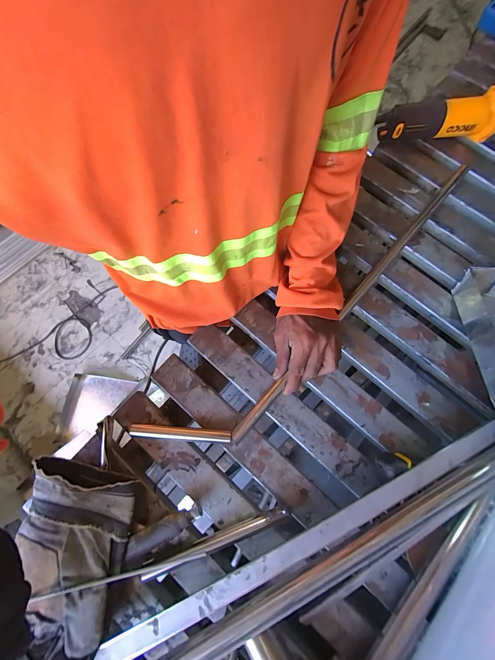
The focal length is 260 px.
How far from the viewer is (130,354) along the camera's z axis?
1281 mm

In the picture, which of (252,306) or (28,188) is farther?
(252,306)

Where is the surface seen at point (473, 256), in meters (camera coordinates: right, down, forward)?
(0.401, -0.129, 0.467)

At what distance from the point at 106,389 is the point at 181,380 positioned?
1022 mm

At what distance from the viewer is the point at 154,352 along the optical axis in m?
1.284

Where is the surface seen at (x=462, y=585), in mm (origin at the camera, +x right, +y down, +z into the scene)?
(252, 299, 309)

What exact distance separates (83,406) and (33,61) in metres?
1.338

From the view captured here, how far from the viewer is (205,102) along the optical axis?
155 millimetres

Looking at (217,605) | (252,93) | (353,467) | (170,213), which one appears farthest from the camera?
(353,467)

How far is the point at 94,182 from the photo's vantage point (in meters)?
0.171

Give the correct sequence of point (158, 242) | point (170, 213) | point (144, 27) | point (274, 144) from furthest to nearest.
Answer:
point (158, 242)
point (170, 213)
point (274, 144)
point (144, 27)

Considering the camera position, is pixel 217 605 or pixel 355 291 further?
pixel 355 291

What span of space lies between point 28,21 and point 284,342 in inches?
13.55

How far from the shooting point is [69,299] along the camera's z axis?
1362mm

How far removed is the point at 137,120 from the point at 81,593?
46.0 cm

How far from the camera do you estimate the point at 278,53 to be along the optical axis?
15.2 centimetres

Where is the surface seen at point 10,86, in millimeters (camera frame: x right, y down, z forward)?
(-109, -112, 121)

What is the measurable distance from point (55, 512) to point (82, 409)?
1006mm

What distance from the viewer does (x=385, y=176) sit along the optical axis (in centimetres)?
50.3

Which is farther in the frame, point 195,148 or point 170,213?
point 170,213

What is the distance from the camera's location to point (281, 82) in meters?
0.166

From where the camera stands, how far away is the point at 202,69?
0.464 feet

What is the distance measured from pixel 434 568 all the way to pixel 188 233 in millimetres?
499
